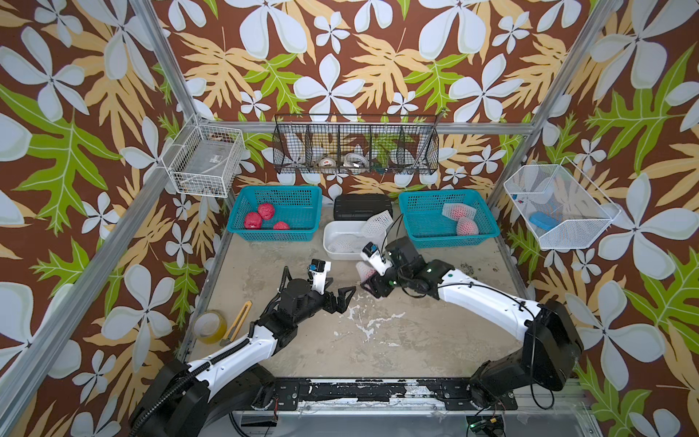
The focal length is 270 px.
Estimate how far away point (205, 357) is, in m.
0.83
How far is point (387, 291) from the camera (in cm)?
73.9
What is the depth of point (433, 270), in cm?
60.9
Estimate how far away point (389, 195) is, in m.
1.21
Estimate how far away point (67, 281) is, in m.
0.51
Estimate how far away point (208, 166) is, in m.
0.85
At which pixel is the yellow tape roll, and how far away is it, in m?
(210, 326), 0.879 m
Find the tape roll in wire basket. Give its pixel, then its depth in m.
(326, 161), 0.979 m
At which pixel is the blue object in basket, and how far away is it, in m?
(538, 219), 0.807 m
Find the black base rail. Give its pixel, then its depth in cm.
(327, 391), 76.6 cm
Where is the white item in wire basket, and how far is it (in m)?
(352, 159), 1.012 m
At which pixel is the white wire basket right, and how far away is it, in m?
(562, 208), 0.836 m
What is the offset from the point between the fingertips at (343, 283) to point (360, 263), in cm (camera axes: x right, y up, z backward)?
5.1, 5.9, -2.1
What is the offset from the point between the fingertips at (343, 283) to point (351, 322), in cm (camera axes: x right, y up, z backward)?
2.6, -14.4, -8.2
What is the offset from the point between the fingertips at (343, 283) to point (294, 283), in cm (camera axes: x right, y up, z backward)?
-11.7, 3.2, 16.8
